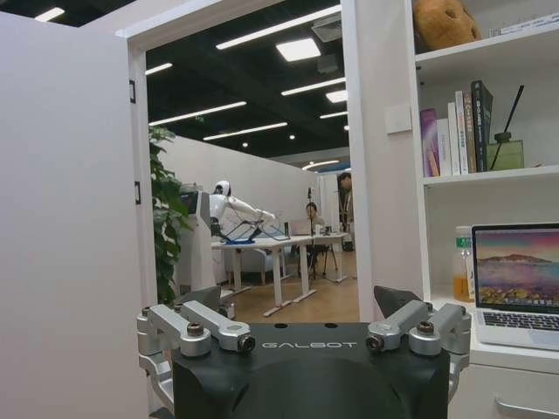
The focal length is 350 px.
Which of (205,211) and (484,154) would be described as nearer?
(484,154)

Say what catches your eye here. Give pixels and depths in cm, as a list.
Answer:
- laptop (517, 284): 76.3 cm

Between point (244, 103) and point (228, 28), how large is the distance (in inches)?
81.45

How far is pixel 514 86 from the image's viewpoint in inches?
41.30

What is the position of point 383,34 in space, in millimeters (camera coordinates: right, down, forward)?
(378, -642, 1225)

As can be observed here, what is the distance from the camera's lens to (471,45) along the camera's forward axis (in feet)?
2.92

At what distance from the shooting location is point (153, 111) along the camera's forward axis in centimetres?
794.4

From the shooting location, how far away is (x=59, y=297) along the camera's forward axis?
4.792 feet

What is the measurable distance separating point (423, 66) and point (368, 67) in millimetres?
297

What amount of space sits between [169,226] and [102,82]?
1.13 meters

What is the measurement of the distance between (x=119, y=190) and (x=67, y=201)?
239mm

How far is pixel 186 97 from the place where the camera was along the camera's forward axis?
24.852ft

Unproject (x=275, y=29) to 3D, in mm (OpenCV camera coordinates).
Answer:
(-30, -2511, 4670)

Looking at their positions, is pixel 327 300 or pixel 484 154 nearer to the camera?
pixel 484 154

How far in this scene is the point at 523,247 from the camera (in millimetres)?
744

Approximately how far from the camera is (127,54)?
5.813 ft

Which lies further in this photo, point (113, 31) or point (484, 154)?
point (113, 31)

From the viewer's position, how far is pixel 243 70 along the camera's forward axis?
5938 millimetres
